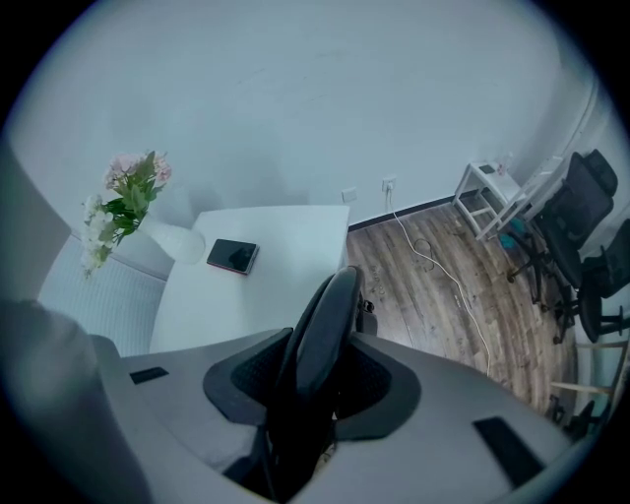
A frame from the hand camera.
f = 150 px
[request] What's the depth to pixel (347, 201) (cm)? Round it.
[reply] 87 cm.
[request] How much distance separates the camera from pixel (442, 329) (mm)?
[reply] 713 mm.
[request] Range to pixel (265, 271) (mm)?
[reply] 317 mm.
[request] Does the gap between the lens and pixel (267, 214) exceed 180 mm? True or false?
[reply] True.
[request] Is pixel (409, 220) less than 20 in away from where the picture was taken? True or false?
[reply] False.
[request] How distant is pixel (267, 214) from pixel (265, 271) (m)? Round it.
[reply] 0.17 m.
